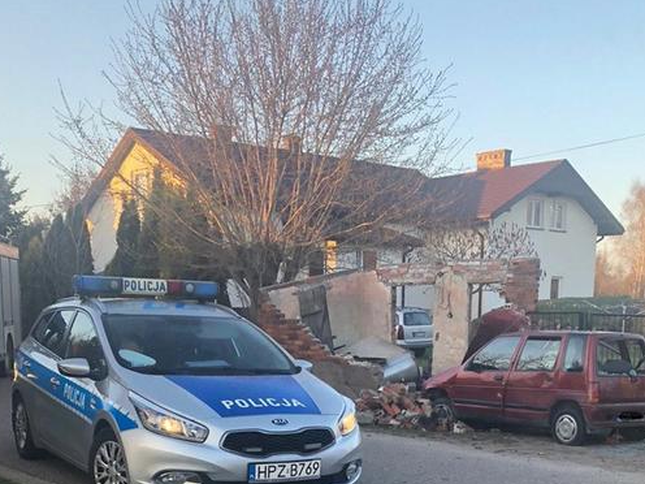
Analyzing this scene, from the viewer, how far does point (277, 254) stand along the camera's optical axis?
16165 mm

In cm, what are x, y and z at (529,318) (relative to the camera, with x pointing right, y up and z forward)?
(346, -127, 1299)

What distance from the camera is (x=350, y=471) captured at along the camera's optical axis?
5.93 m

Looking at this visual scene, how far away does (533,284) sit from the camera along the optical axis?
520 inches

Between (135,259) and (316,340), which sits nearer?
(316,340)

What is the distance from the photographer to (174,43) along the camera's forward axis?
15.3 metres

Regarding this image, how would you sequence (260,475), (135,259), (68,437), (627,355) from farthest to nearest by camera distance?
(135,259), (627,355), (68,437), (260,475)

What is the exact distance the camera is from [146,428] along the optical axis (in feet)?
18.3

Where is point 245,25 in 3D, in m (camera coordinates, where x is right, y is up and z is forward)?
(-1.47, 4.12, 15.08)

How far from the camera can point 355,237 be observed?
54.3ft

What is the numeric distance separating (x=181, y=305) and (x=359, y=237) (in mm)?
9280

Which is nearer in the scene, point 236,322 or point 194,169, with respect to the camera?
point 236,322

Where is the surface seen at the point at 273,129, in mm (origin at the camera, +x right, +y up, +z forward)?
(-942, 2181, 15324)

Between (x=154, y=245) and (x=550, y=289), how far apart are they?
21.7 metres

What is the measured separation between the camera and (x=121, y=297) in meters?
8.04

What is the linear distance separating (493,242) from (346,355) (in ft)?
42.7

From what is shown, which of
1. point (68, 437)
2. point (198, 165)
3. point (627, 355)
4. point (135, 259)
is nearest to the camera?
point (68, 437)

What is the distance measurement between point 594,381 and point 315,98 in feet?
26.1

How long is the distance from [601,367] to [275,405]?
5.58m

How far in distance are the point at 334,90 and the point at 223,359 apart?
30.8 feet

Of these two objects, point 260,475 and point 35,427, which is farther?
point 35,427

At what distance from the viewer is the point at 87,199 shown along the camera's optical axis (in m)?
19.4

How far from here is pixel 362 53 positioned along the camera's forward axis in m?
15.3
